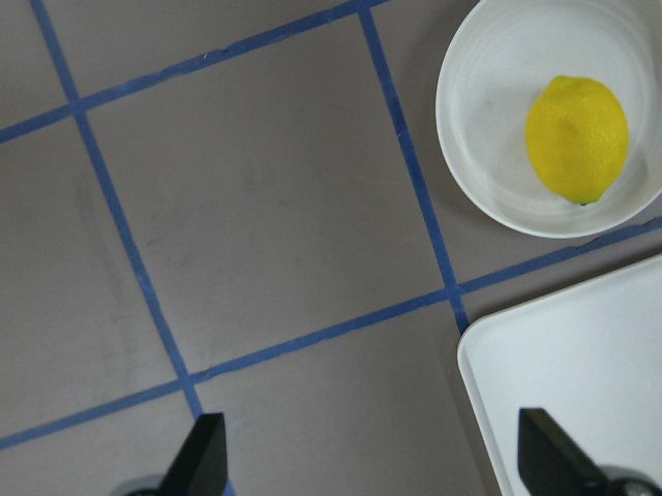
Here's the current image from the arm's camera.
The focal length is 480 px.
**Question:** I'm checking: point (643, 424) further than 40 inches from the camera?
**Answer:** No.

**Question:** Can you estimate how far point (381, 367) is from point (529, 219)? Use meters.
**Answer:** 0.170 meters.

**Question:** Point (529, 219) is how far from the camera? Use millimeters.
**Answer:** 376 millimeters.

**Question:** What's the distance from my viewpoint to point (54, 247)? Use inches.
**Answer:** 15.4 inches.

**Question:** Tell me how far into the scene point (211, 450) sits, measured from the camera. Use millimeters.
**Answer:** 130 millimeters.

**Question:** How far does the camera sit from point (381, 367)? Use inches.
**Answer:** 16.0 inches.

